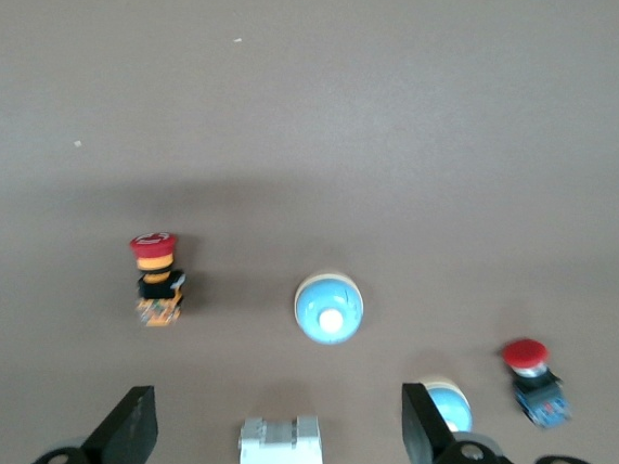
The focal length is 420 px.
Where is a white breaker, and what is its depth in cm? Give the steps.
Location: (279, 460)
Edge pixels: (240, 456), (322, 456)
Size in the image = 322 - 240 = 82 px
Physical size ~ 7.7 cm
Depth = focal length * physical size / size in the image = 420 * 7.7 / 82 = 39.4 cm
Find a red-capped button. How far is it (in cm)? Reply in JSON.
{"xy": [154, 278], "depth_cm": 36.4}
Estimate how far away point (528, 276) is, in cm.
39.7
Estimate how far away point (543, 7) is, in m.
0.351
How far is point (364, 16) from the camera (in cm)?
35.1
